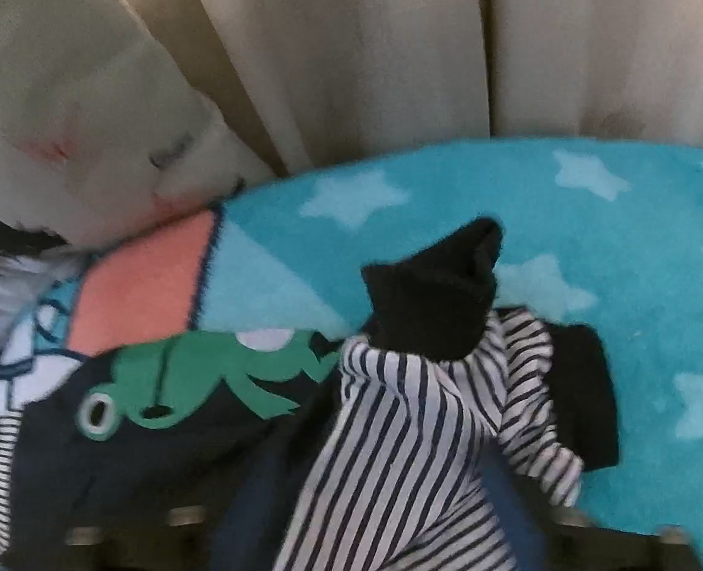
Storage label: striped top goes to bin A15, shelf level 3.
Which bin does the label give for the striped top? The striped top goes to bin A15.
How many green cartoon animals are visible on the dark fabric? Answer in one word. One
how much farther is the point at x=279, y=140 compared to the point at x=451, y=174
(Unit: mm) Leave out the unit. 29
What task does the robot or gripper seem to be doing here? Handling or folding clothes
What's the camera depth reading for the point at x=664, y=518? (Unit: mm) Leave out the unit. 78
Estimate the distance between the camera and the point at x=683, y=190. (Unit: mm) Leave out the unit. 149
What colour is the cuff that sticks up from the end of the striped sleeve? The cuff is black.
Could you figure out which of the spot at x=395, y=441 and the point at x=404, y=32 is farther away? point at x=404, y=32
